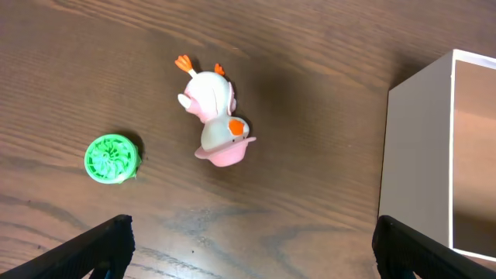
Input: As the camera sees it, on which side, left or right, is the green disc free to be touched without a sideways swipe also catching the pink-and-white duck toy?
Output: left
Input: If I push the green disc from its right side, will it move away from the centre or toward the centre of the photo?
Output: away from the centre
